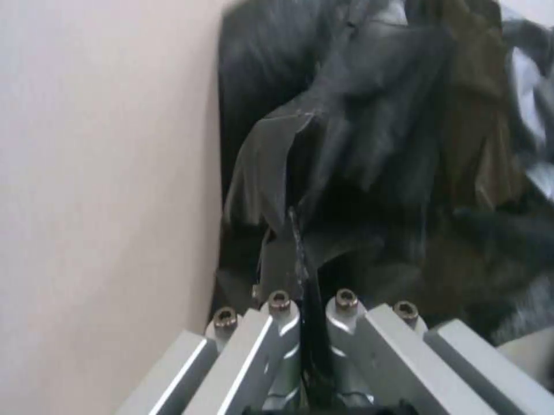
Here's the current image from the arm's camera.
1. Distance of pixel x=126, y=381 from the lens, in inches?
13.3 in.
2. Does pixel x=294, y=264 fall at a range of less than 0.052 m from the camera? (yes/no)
No.
